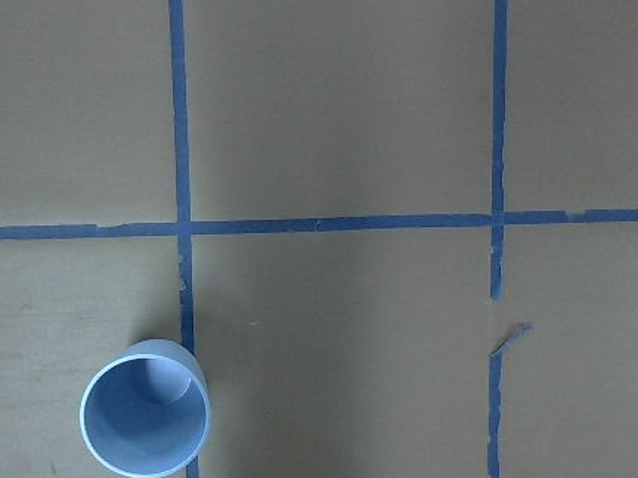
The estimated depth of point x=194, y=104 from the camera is 20 inches.
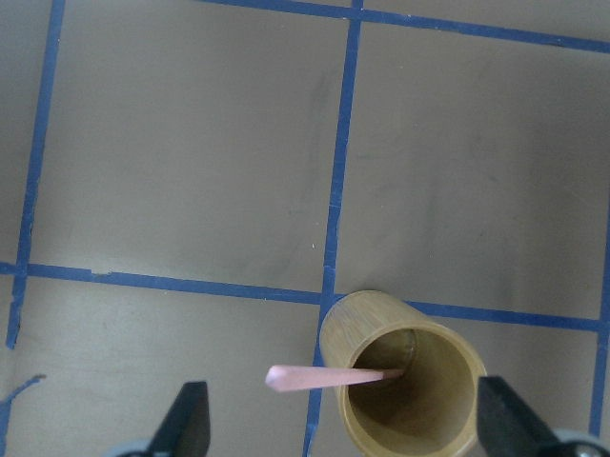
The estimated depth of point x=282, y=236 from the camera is 14 inches.
